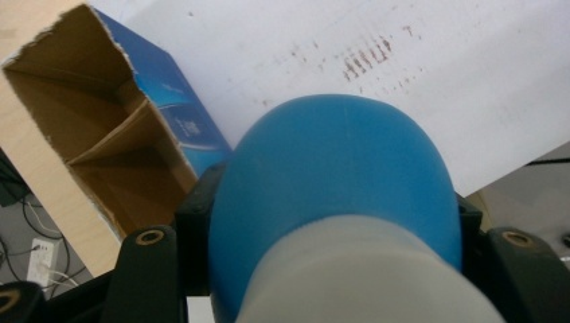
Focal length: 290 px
**Question:** Depth estimate for the cardboard divider at (114, 139), please.
(1) 26.1 cm (2) 42.7 cm
**Answer:** 1

**Question:** Report the depth value at the surface at (508, 252).
(1) 1.8 cm (2) 3.4 cm (3) 12.2 cm (4) 6.4 cm
**Answer:** 4

**Question:** How far away from the viewer does the surface at (533, 45) sit?
(1) 73.1 cm (2) 38.1 cm
**Answer:** 2

**Question:** What is the direct line distance between the surface at (491, 80) and the cardboard divider at (114, 139)?
(1) 45.4 cm (2) 96.3 cm (3) 10.1 cm (4) 21.4 cm
**Answer:** 1

**Question:** Based on this photo, what's the distance between the surface at (187, 186) and the surface at (161, 82)?
(1) 16.9 cm (2) 4.5 cm (3) 8.8 cm
**Answer:** 1

**Question:** does the surface at (187, 186) sit further than 100 cm away from the lens
(1) Yes (2) No
**Answer:** 2

**Question:** depth from camera for the surface at (198, 15)
(1) 77.8 cm (2) 38.5 cm
**Answer:** 2

**Question:** What depth does the camera see the surface at (161, 82) at?
(1) 29.6 cm (2) 15.1 cm
**Answer:** 1

